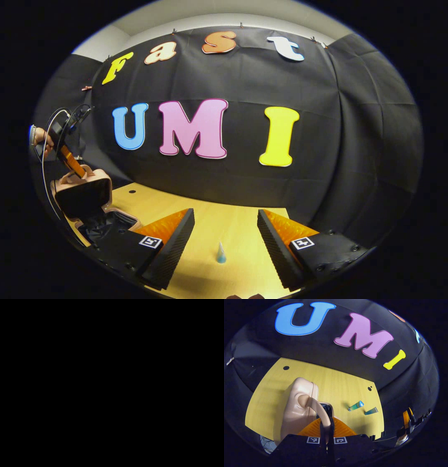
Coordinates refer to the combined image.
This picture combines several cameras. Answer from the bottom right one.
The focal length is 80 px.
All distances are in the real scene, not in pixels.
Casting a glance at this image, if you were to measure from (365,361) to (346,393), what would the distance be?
33.9 centimetres

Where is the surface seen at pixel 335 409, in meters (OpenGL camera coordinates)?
(0.001, -0.210, -0.488)

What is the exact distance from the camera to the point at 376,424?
524mm

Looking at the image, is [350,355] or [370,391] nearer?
[350,355]

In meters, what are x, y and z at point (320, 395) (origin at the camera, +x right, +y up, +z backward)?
(-0.112, -0.104, -0.511)

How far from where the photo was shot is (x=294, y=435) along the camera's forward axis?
0.188 ft

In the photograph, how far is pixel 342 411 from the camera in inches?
19.55

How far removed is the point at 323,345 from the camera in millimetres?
440

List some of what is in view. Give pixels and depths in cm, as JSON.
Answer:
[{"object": "yellow wooden table", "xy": [337, 380], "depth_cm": 66.9}]

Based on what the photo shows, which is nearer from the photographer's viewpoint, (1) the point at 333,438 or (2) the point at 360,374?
(1) the point at 333,438

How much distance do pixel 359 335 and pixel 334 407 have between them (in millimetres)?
565

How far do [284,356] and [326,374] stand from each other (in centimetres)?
44.1

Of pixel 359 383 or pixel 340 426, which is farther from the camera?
pixel 359 383

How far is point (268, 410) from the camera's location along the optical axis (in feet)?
0.933

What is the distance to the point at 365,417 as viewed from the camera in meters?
0.536

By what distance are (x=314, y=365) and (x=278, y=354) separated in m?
0.377

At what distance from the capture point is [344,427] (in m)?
0.095

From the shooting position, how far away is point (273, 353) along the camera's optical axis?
0.448 metres
